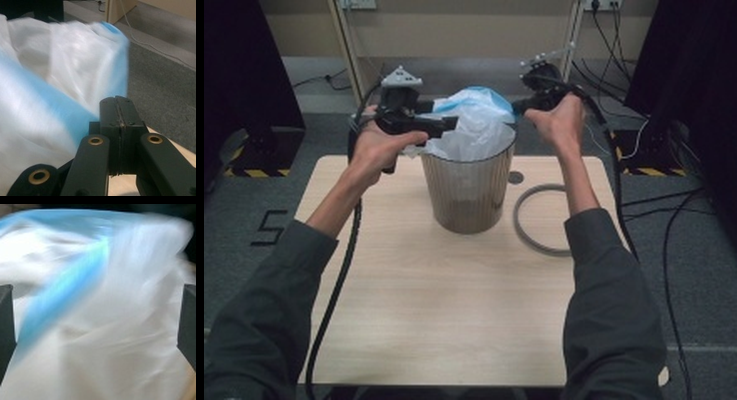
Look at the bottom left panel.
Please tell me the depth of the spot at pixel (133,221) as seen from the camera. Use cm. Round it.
Depth: 22 centimetres.
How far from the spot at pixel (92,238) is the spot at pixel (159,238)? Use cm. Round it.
Roughly 5 centimetres in a straight line.
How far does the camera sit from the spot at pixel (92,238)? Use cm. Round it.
The camera is 22 centimetres from the spot at pixel (92,238).
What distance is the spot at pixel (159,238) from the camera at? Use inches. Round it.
8 inches or so.
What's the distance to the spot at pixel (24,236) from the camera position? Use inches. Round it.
I'd estimate 9 inches.
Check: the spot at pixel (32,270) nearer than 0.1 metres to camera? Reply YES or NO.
NO
